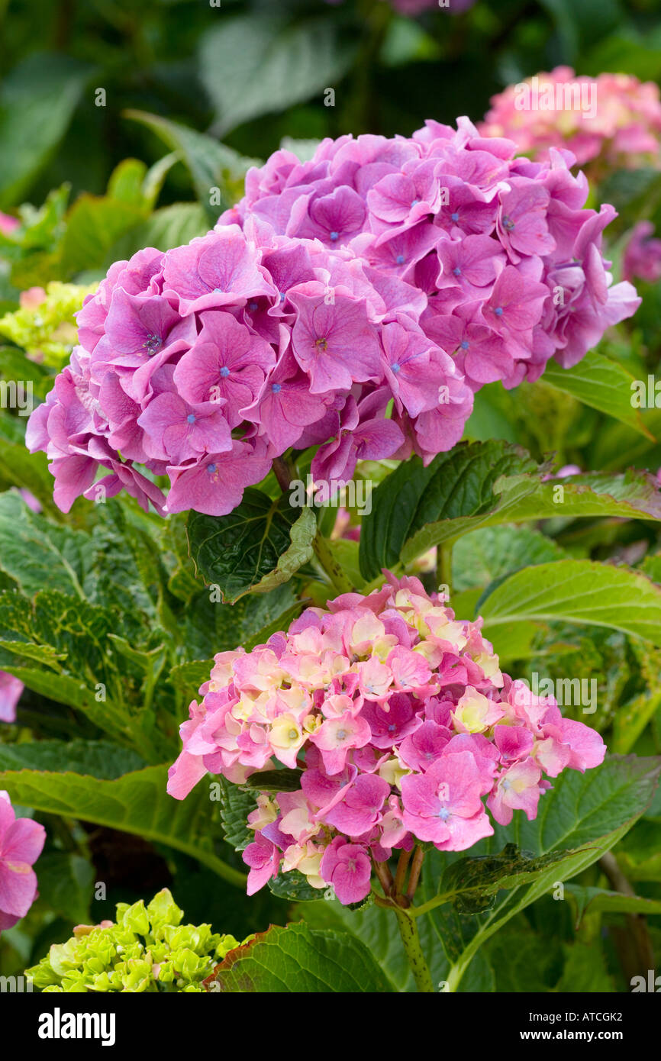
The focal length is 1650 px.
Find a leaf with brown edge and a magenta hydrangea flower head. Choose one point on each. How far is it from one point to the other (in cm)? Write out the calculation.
Leaf with brown edge: pixel (299, 963), depth ≈ 63.5 cm
Magenta hydrangea flower head: pixel (240, 370), depth ≈ 56.3 cm
Offset in the image plane ≈ 22.3 cm
Depth offset = 63.5 - 56.3 = 7.2 cm
Total distance = √(offset in the image plane² + depth offset²) = √(22.3² + 7.2²) = 23.4 cm
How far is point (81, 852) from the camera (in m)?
0.800
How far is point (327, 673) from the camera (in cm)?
57.6
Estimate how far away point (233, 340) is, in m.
0.557
